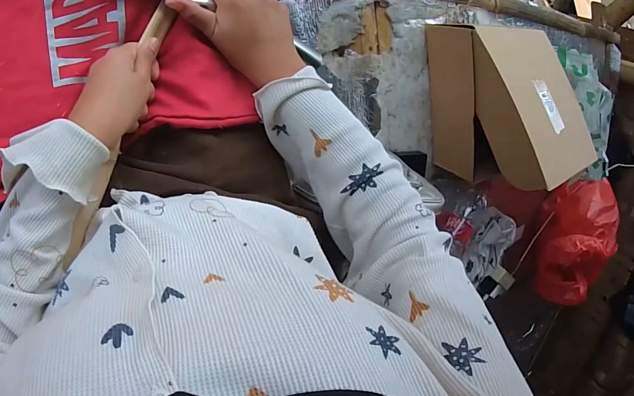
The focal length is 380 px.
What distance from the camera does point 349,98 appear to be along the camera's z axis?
0.57 metres

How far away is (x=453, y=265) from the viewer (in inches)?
13.10

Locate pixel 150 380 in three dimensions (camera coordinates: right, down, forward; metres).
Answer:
(-0.077, 0.086, 0.154)

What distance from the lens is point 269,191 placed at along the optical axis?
16.10 inches

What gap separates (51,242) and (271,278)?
0.18 m

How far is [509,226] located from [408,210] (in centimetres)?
55.5

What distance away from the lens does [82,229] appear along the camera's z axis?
0.946 feet

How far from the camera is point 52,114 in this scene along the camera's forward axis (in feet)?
0.90

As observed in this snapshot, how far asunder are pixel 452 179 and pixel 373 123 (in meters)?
0.29

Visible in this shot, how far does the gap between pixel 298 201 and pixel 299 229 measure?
11.2 centimetres

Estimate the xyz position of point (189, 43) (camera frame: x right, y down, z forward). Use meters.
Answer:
(-0.110, -0.148, 0.322)

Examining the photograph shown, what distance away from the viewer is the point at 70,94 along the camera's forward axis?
0.934 feet

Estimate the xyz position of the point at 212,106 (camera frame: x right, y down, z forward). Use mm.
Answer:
(-93, -87, 340)

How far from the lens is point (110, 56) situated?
270 mm

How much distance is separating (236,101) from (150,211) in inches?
5.60

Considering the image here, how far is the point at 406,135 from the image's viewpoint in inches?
25.81

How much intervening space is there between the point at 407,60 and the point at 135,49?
44.1cm

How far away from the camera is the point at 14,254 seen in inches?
8.62
